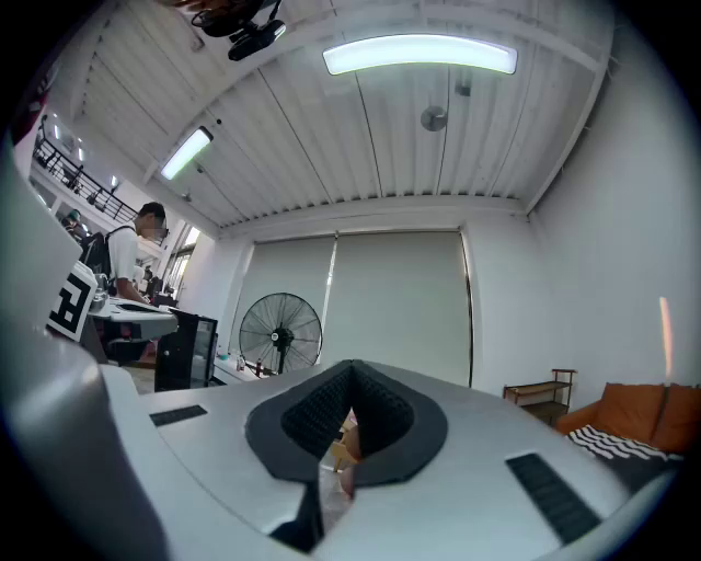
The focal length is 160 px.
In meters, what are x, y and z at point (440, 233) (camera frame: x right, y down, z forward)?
(1.162, -0.641, 2.038)

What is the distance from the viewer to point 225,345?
218.9 centimetres

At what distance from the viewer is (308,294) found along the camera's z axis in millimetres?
2208

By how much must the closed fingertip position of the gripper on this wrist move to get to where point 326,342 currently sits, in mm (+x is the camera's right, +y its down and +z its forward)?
(-335, 694, 1815)

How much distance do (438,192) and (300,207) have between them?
2.036 m

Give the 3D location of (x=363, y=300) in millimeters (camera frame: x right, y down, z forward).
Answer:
(99, 239, 1992)

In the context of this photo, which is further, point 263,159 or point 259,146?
point 263,159

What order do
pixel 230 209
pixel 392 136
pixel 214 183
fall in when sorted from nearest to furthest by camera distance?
pixel 392 136 < pixel 214 183 < pixel 230 209

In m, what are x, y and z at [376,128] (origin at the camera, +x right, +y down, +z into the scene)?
(0.203, -1.461, 1.235)

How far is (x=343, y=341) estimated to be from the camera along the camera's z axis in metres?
1.881

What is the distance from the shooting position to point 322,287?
218.7 centimetres

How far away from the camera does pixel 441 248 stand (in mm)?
1970

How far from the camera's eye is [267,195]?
2.169m

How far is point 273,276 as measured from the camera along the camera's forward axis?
97.58 inches

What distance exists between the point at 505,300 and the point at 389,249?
1512 mm

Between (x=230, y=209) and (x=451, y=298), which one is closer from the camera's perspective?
(x=451, y=298)

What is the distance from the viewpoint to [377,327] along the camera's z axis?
72.62 inches

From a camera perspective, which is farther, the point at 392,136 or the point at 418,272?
the point at 418,272

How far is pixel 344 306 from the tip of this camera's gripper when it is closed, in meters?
1.941

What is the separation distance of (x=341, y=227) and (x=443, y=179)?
4.951 feet

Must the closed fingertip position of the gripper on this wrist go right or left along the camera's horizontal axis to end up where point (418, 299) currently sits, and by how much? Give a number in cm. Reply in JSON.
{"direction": "right", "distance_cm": 74.9}

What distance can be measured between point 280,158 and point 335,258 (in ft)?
4.803

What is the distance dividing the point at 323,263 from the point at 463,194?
2155 millimetres

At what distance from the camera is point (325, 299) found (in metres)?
2.119

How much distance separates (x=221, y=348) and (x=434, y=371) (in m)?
3.065

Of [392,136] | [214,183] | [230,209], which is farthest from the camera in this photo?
[230,209]

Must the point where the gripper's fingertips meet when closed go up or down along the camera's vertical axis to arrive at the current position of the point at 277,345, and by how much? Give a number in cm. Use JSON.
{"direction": "down", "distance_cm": 50.8}
